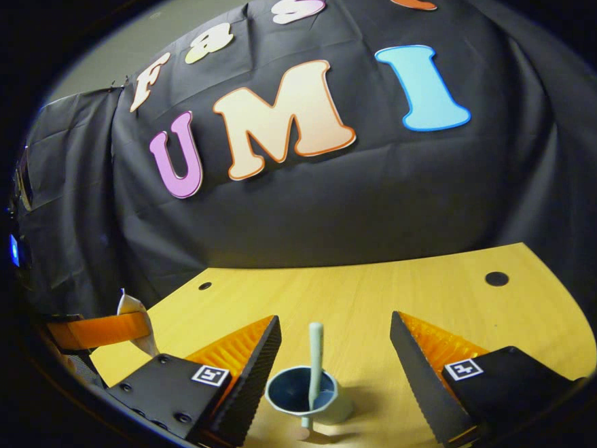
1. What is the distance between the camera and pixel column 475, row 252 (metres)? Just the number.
0.399
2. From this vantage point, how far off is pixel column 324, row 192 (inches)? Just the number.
21.1
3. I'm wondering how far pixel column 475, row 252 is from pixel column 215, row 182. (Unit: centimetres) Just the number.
75.7
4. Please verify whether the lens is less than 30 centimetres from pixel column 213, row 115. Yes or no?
no
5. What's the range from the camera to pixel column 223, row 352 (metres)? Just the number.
0.095
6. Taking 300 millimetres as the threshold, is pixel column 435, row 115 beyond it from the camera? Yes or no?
yes
